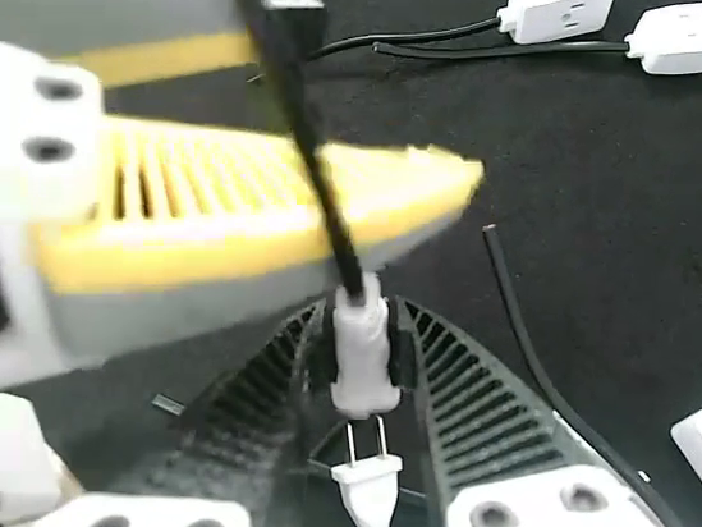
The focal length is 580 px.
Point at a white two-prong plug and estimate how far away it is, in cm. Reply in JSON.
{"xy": [367, 481], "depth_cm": 20.8}
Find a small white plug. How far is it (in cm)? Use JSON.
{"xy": [362, 392], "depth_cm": 12.3}
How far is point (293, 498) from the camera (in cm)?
9.0
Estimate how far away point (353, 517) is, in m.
0.205
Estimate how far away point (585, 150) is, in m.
0.280
